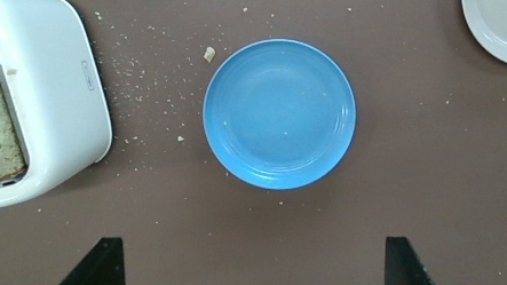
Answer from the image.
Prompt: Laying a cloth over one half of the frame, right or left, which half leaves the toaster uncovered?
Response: Right

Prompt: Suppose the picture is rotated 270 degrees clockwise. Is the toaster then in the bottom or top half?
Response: Bottom

